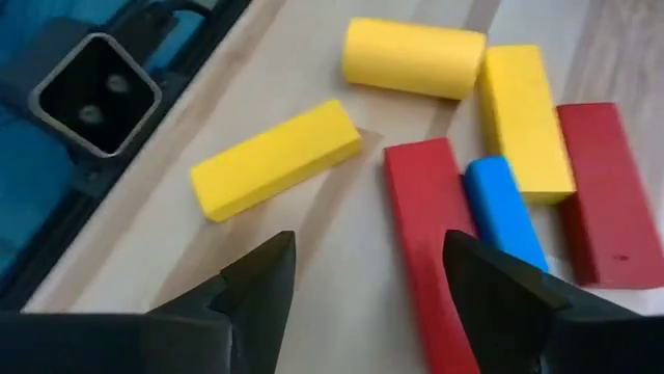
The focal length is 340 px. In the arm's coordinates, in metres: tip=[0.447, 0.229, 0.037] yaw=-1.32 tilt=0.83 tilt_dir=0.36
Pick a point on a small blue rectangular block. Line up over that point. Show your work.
Small blue rectangular block: at (501, 217)
Going straight down, the gripper lands at: (371, 270)
Offset right in the picture ≈ 0.048 m
Offset up in the picture ≈ 0.013 m
Picture right, in the arm's axes = (cos(yaw), sin(yaw)) = (cos(-1.32), sin(-1.32)) = (0.248, -0.969)
Picture up, in the arm's axes = (-sin(yaw), cos(yaw)) = (0.969, 0.248)
Move = offset right × picture right + offset up × picture up = 0.048 × (0.248, -0.969) + 0.013 × (0.969, 0.248) = (0.025, -0.043) m
Goal = tip + move = (0.447, 0.229) + (0.025, -0.043) = (0.472, 0.186) m
Length of the move = √(0.025² + (-0.043)²) = 0.050 m
Lined up already (within 0.02 m)? 0.050 ≥ 0.02, so no
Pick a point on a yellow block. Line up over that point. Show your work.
Yellow block: at (522, 131)
Going straight down, the gripper lands at: (371, 270)
Offset right in the picture ≈ 0.066 m
Offset up in the picture ≈ 0.052 m
Picture right, in the arm's axes = (cos(yaw), sin(yaw)) = (cos(-1.32), sin(-1.32)) = (0.248, -0.969)
Picture up, in the arm's axes = (-sin(yaw), cos(yaw)) = (0.969, 0.248)
Move = offset right × picture right + offset up × picture up = 0.066 × (0.248, -0.969) + 0.052 × (0.969, 0.248) = (0.067, -0.051) m
Goal = tip + move = (0.447, 0.229) + (0.067, -0.051) = (0.514, 0.178) m
Length of the move = √(0.067² + (-0.051)²) = 0.084 m
Lined up already (within 0.02 m)? 0.084 ≥ 0.02, so no
